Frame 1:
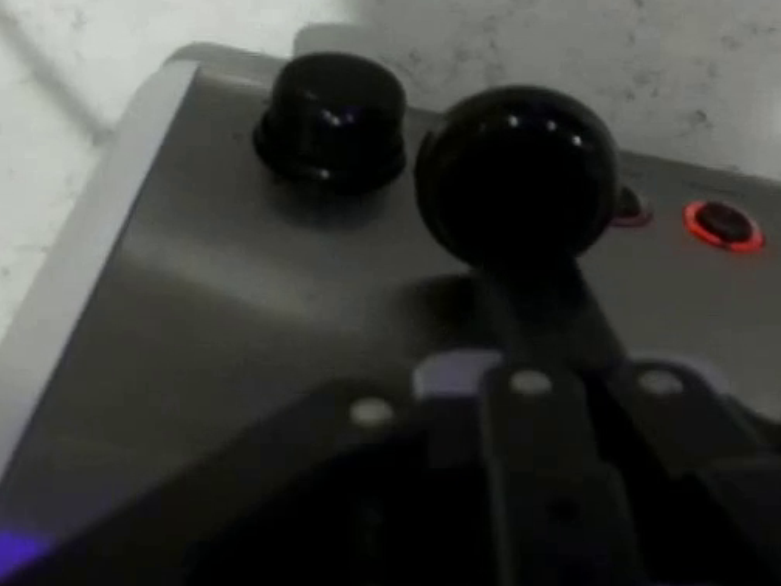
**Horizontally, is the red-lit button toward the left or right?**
right

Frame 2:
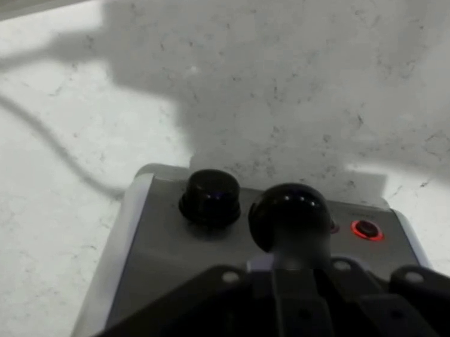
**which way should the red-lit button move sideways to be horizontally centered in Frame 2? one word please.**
left

